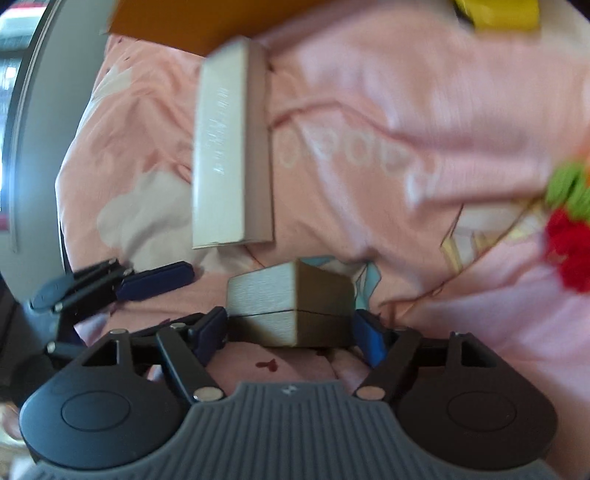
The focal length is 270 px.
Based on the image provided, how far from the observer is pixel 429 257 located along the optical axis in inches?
4.85

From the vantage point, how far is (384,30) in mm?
111

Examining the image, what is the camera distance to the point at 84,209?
213 mm

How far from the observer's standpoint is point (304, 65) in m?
0.148

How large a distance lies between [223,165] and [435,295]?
5.62 inches

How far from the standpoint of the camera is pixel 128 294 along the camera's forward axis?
17.2 centimetres

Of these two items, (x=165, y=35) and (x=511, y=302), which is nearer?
(x=511, y=302)

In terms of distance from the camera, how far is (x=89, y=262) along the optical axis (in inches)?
7.80

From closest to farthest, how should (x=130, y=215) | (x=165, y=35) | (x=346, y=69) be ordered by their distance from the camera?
1. (x=346, y=69)
2. (x=165, y=35)
3. (x=130, y=215)

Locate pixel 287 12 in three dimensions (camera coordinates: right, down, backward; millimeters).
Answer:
(-2, -165, -141)

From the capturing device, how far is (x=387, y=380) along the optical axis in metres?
0.061

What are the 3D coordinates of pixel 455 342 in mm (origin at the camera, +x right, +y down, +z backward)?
(54, 30, -74)

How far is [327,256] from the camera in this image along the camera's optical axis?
155mm

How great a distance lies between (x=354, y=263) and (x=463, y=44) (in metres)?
0.135

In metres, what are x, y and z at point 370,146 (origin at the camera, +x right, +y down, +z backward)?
(0.041, -0.052, -0.129)

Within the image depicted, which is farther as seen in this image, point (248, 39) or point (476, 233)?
point (248, 39)

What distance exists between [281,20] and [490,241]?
19.7cm

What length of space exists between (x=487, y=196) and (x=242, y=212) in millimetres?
129

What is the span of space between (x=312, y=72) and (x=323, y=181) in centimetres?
7.2

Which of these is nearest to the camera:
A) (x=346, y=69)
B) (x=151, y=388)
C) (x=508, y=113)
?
(x=151, y=388)

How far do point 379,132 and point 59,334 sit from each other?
0.225 m

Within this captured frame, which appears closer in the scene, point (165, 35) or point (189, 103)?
point (165, 35)

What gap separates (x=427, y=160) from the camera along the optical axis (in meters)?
0.115
